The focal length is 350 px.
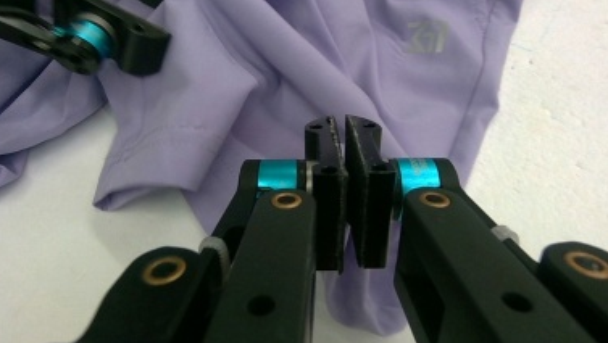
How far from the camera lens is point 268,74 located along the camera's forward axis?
0.14 metres

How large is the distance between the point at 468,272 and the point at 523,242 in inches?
3.60

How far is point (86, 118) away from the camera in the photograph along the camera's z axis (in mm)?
165

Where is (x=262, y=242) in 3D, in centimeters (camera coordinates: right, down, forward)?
(-0.7, 1.3, 6.3)

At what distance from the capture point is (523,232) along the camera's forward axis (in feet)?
0.42

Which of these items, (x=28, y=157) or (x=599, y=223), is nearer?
(x=599, y=223)

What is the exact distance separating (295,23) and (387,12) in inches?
2.19

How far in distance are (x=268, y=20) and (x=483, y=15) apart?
0.11 meters

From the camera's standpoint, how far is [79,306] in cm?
12.4

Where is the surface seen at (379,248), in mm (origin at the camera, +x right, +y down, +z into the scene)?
(19, 20, 90)

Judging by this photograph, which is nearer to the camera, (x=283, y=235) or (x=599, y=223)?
(x=283, y=235)

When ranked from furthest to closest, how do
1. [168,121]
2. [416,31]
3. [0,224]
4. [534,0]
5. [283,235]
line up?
[534,0] > [416,31] > [0,224] > [168,121] > [283,235]

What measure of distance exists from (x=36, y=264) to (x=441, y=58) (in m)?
0.19

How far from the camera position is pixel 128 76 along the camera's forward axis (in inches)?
5.66

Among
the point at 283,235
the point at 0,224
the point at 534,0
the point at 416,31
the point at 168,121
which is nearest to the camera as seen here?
the point at 283,235

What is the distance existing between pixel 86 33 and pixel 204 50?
38mm

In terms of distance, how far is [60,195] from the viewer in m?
0.15

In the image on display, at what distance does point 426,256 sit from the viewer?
0.06 m

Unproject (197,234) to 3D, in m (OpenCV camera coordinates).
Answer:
(-0.040, 0.024, 0.133)

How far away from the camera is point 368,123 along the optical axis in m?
0.11

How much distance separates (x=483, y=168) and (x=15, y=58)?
0.21 meters

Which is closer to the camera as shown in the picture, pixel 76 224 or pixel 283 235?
pixel 283 235

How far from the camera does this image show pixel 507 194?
0.447 feet
